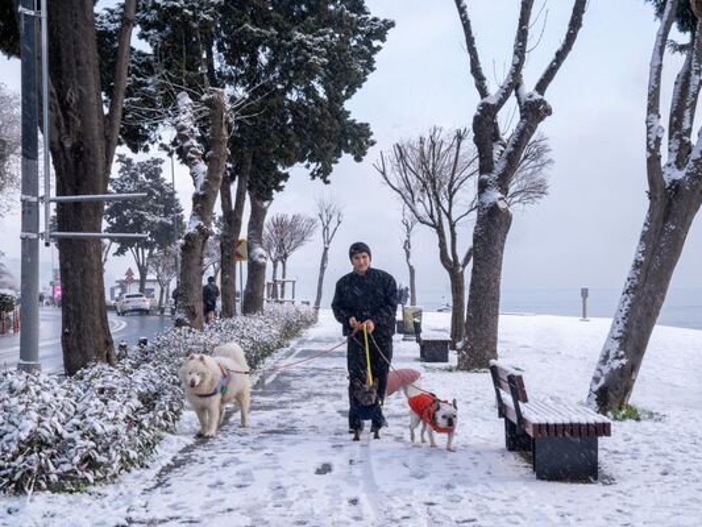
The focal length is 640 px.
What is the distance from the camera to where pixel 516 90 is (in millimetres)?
12515

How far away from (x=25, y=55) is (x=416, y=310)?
21160mm

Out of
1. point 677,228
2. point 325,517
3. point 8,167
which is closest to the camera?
point 325,517

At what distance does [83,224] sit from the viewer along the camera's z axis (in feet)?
24.4

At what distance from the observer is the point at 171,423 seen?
23.0 feet

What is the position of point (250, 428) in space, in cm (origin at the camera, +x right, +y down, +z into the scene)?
(-118, 195, 758)

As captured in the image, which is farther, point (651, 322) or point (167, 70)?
point (167, 70)

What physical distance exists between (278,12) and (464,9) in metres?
6.08

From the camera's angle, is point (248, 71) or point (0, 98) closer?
point (248, 71)

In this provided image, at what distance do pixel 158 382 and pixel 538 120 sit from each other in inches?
337

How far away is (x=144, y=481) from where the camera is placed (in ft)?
17.5

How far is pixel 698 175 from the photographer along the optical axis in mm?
7782

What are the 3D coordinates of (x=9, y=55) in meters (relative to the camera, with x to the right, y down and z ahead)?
(-5.53, -3.36, 10.50)

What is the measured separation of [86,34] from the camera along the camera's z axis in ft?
24.8

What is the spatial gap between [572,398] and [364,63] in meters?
13.7

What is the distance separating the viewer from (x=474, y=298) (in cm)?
1281

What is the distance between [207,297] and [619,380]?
15896 mm

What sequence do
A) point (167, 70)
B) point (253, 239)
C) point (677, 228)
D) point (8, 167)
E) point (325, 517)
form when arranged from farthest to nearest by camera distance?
point (8, 167), point (253, 239), point (167, 70), point (677, 228), point (325, 517)

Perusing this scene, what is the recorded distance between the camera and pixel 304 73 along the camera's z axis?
16.3 metres

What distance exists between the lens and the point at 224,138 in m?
14.1

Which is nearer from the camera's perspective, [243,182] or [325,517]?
[325,517]

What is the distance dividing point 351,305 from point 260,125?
11088 mm

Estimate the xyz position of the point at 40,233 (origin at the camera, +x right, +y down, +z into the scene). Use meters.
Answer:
(-2.73, -0.26, 5.69)
